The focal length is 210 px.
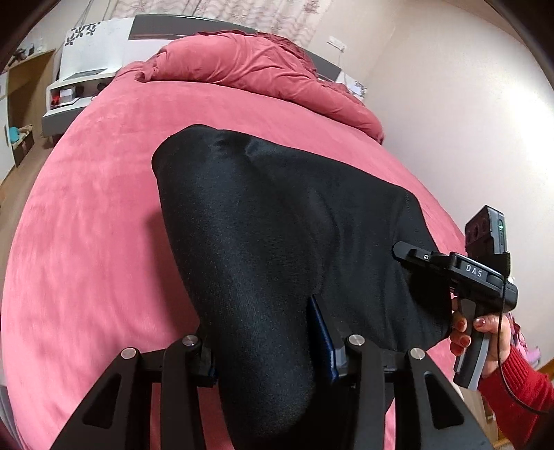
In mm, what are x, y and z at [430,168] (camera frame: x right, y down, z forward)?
(1459, -675, 1490)

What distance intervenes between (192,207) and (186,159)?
4.5 centimetres

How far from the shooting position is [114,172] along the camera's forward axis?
9.97 inches

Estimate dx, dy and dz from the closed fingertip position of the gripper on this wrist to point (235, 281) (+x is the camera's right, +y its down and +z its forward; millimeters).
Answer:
(-17, -16, -31)

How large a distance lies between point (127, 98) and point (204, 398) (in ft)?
2.50

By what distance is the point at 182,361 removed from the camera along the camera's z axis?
2.45 inches

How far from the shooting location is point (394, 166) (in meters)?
0.98

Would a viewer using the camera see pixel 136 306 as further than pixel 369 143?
No

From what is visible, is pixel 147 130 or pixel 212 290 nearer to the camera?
pixel 212 290

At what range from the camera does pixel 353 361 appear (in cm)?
6.8

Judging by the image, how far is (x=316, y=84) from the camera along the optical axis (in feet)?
3.13

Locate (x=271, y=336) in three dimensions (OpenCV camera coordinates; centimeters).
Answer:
(-0.1, 4.2, 8.7)

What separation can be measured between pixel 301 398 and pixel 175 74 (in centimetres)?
103.7

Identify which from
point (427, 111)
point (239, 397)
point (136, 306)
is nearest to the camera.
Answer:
point (239, 397)

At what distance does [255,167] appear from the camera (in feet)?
0.52

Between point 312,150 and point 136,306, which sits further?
point 312,150

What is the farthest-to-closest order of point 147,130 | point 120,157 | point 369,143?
point 369,143 > point 147,130 > point 120,157

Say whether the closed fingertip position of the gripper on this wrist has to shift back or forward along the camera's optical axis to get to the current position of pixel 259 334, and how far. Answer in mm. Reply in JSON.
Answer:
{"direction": "back", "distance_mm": 45}

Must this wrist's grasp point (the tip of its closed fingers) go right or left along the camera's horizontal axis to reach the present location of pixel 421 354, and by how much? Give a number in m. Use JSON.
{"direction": "right", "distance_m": 0.060}

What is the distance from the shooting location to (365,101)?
6.349ft

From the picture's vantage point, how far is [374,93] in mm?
1795

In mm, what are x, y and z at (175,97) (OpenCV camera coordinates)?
(-306, -452, 508)

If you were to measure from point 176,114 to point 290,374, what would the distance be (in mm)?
574

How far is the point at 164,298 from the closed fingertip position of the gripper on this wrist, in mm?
123

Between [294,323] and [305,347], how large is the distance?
14mm

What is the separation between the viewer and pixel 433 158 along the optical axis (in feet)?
4.74

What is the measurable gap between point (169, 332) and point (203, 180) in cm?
14.1
